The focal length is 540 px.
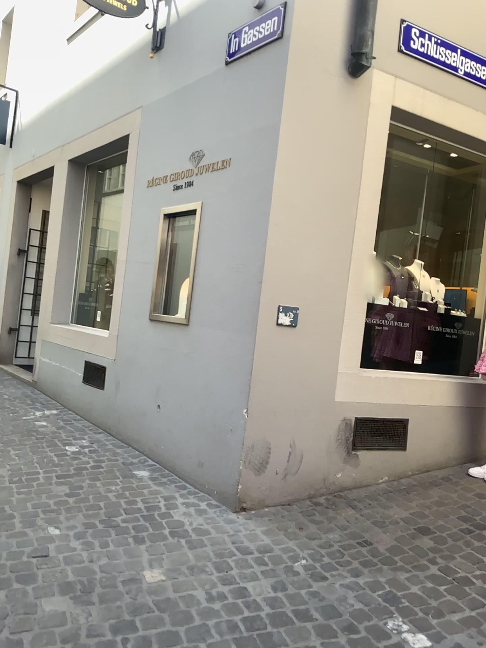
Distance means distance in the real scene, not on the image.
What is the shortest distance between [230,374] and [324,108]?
169 centimetres

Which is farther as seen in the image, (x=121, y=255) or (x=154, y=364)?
(x=121, y=255)

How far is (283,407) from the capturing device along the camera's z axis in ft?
10.5

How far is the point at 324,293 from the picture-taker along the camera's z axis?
329 centimetres

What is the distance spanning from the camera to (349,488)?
346cm

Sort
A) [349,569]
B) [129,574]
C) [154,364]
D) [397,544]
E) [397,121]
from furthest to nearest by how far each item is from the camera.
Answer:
[154,364]
[397,121]
[397,544]
[349,569]
[129,574]

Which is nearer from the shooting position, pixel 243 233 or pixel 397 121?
pixel 243 233

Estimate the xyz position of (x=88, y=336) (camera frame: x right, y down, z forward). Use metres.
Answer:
(-1.44, 0.13, 4.97)

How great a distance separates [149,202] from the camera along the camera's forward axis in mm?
4242

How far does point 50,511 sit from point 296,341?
1648 mm

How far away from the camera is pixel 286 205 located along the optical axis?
10.3ft

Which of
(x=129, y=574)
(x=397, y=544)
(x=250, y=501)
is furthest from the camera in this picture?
(x=250, y=501)

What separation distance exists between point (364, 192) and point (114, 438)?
265 cm

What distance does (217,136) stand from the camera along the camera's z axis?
3.55 m

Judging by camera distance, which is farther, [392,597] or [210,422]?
[210,422]

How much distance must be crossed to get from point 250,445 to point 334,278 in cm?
113

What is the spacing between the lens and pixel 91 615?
205 centimetres

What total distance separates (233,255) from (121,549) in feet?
5.73

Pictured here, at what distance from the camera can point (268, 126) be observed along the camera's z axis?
10.4 ft

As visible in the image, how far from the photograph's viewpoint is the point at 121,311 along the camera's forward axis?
14.3 feet

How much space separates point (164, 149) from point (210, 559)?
2952 mm

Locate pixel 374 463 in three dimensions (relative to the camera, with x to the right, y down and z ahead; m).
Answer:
(0.87, 0.94, 3.60)

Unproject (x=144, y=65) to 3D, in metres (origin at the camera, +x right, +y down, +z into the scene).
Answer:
(-0.85, -2.19, 4.59)
